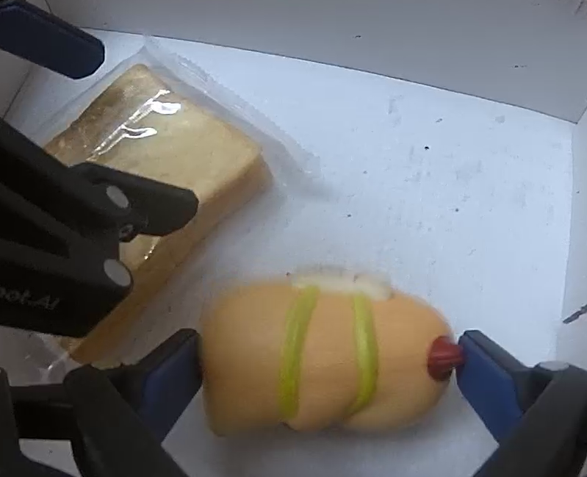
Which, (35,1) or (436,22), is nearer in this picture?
(436,22)

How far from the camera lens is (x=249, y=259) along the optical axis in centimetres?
20.9

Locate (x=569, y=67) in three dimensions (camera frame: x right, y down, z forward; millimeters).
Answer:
(115, -71, 201)

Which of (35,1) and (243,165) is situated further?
(35,1)

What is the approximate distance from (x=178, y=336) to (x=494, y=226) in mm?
138

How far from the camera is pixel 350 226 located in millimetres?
214

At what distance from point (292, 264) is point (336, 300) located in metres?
0.077

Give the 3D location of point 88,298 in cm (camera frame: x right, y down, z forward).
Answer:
(-4.1, 1.2, 10.3)

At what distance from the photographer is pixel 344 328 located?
0.127 meters

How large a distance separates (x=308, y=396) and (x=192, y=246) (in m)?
0.094

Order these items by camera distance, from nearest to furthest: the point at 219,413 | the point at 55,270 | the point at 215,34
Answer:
the point at 55,270 < the point at 219,413 < the point at 215,34

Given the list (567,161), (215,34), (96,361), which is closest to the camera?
(96,361)

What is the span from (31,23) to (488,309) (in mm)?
195

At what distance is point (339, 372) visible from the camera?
0.125m

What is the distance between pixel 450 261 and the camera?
20.6 cm

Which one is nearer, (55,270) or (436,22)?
(55,270)

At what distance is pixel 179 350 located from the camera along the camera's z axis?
0.125 meters

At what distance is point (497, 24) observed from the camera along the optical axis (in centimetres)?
19.5

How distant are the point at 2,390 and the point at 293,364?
6.6 cm

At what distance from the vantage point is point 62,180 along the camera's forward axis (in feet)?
0.363

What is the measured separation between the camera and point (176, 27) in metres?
0.246

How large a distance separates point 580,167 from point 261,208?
0.448ft

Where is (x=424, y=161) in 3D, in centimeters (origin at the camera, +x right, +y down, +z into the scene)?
(5.5, -3.2, 22.4)
